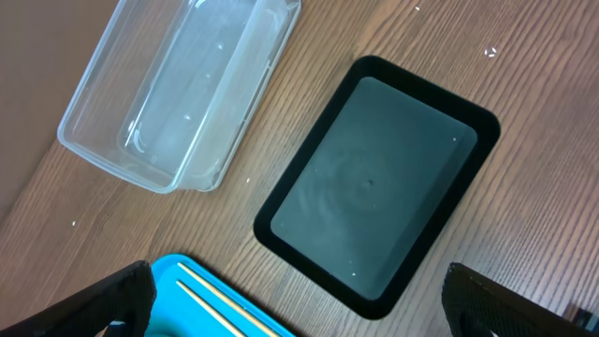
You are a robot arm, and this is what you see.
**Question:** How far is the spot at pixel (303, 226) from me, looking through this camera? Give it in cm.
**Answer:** 39.7 cm

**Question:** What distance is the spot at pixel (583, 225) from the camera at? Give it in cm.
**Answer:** 33.5 cm

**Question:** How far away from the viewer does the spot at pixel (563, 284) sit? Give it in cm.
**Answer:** 33.1 cm

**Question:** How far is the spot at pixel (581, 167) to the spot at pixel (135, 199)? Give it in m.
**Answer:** 0.583 m

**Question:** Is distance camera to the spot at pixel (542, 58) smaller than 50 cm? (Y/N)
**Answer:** Y

